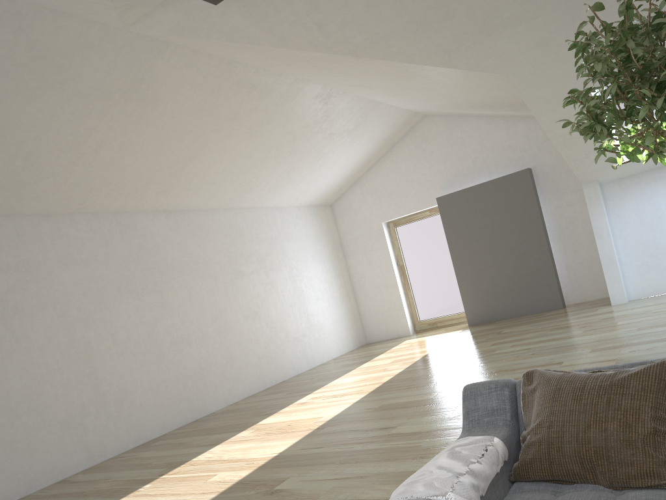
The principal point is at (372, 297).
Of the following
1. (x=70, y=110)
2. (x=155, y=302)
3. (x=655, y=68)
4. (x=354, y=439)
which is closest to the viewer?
(x=655, y=68)

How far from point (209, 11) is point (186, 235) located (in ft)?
12.6

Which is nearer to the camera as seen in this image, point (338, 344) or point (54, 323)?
point (54, 323)

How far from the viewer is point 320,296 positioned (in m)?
10.3

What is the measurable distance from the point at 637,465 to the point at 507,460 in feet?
1.42

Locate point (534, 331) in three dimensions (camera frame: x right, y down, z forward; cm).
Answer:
(209, 44, 748)

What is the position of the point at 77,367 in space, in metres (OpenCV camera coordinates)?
(-3.21, 0.75, 6.27)

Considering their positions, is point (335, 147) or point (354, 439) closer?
point (354, 439)

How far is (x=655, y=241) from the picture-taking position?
7.73m

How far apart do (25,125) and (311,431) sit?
368 cm

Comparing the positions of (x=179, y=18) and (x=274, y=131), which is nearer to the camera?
(x=179, y=18)

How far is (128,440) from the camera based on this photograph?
21.7 feet

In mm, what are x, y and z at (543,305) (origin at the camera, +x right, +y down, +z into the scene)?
(2695, 112, 9126)

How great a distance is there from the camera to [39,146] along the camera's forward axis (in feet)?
17.6

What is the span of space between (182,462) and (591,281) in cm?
660

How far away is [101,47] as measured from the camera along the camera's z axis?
479 centimetres

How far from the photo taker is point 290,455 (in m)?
4.56

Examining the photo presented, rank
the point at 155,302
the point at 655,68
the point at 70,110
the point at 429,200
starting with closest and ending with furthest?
1. the point at 655,68
2. the point at 70,110
3. the point at 155,302
4. the point at 429,200

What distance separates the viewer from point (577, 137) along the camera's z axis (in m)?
6.75

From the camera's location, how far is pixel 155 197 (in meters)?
7.30

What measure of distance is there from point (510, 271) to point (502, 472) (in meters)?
7.69

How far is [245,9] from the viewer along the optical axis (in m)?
4.63

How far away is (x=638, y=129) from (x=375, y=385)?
4.82 m
